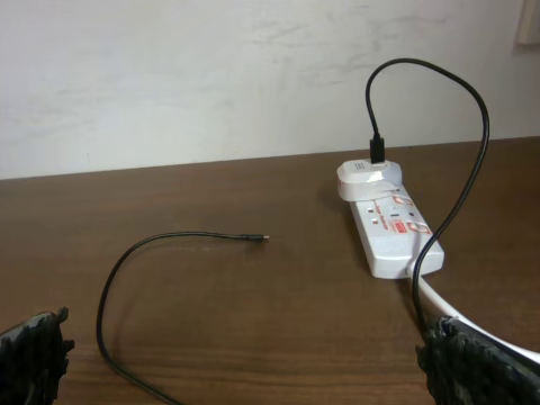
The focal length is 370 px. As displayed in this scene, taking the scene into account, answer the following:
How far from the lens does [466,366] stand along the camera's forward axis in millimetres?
77

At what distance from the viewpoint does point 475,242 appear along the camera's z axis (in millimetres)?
391

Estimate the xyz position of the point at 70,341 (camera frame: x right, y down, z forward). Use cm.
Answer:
(-17.0, 11.8, 29.6)

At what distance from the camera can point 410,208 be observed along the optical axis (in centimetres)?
41.2

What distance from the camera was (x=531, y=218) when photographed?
0.419 m

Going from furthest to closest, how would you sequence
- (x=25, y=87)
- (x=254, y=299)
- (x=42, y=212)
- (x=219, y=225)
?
(x=25, y=87)
(x=42, y=212)
(x=219, y=225)
(x=254, y=299)

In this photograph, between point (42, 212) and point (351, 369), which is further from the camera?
point (42, 212)

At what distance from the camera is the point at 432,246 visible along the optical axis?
35.1cm

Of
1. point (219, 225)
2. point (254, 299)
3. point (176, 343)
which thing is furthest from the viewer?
point (219, 225)

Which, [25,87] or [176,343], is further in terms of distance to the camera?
[25,87]

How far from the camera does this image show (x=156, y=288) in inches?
14.35

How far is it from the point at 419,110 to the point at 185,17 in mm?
383

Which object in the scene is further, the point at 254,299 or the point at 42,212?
the point at 42,212

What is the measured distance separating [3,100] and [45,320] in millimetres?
667

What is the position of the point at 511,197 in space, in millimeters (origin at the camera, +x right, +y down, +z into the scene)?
(289, -6, 461)

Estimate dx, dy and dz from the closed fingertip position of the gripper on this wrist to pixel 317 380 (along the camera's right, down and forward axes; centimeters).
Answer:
(4.2, 9.4, 17.2)

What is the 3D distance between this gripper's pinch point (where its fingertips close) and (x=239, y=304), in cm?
25.2

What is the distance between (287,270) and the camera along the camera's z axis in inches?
14.76

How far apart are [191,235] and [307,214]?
0.481ft

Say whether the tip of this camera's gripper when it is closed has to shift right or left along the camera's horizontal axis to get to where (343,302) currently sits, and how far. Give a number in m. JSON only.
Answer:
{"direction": "right", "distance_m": 0.073}

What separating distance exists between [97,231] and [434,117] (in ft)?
1.747

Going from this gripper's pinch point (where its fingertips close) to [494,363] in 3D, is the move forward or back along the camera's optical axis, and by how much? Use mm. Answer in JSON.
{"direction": "back", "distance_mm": 23}

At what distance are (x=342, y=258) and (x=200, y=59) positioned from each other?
36.7cm

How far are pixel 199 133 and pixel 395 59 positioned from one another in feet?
1.052

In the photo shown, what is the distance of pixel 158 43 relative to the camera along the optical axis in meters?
0.536

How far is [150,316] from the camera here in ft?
1.086

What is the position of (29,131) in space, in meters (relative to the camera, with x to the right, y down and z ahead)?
(-0.422, -0.125, 0.605)
